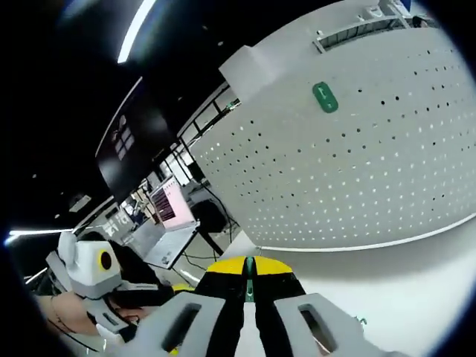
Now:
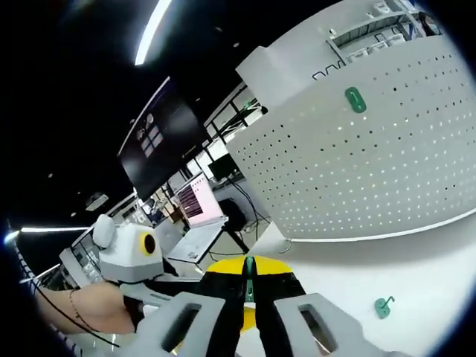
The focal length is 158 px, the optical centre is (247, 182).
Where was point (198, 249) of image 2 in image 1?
[170, 254]
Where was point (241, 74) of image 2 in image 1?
[224, 74]
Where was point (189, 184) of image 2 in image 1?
[161, 188]
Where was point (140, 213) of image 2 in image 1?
[123, 213]
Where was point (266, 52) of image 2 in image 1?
[250, 51]
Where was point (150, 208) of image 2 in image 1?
[132, 209]
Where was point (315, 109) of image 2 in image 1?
[278, 109]
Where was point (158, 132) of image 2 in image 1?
[130, 134]
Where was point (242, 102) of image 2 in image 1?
[224, 101]
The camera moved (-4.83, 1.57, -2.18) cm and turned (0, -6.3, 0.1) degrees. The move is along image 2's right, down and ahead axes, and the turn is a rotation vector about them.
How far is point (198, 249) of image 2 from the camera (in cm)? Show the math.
In image 1: (170, 254)
Lens distortion: too large to triangulate
Estimated depth ≈ 58.1 cm
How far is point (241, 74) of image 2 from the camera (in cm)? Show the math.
In image 1: (224, 74)
Lens distortion: too large to triangulate
Estimated depth ≈ 249.7 cm
